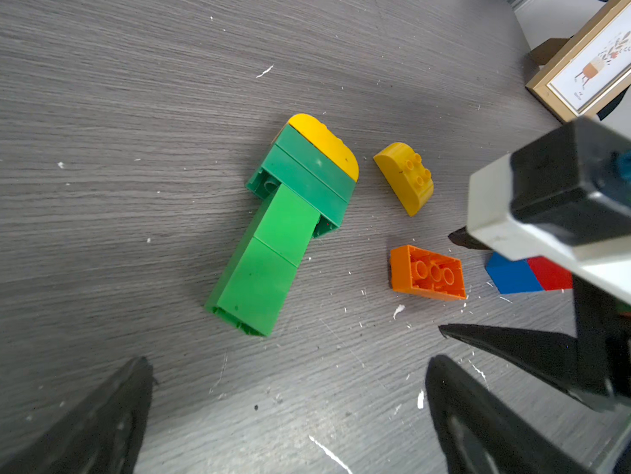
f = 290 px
Ignore everything else; how wide is the orange brick?
A: 3.4 centimetres
B: 1.8 centimetres
Answer:
A
From where this photo was taken, how far away is the orange brick?
A: 22.8 centimetres
B: 69.3 centimetres
C: 39.8 centimetres
D: 13.1 centimetres
Answer:
A
